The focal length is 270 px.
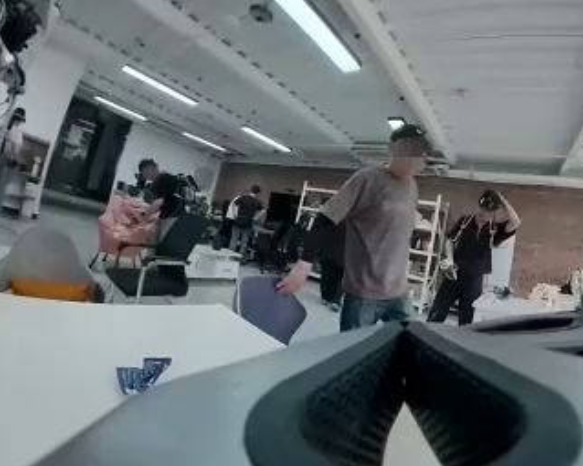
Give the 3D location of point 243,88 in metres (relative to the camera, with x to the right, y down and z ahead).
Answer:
(-0.843, -2.176, 4.110)

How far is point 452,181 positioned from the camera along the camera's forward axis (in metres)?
4.331

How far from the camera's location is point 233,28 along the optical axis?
264.9 cm

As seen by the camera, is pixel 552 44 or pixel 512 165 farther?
pixel 512 165

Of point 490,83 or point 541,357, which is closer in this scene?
point 541,357

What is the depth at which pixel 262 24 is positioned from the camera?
244.7 cm

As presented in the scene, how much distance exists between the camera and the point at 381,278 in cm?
139.8

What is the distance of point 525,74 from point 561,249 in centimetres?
304.9

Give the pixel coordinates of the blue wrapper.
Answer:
(134, 377)

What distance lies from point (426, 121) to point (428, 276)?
2.552 metres

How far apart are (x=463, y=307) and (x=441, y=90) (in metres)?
2.361

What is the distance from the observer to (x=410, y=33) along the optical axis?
1843 millimetres

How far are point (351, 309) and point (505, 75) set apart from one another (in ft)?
8.333

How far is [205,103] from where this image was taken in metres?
5.051

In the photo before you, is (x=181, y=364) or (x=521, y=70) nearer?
(x=181, y=364)

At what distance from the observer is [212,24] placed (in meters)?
2.674

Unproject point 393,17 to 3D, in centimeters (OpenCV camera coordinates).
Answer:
(71.1, -176.3, 173.9)

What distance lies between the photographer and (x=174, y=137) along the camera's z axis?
5998 millimetres
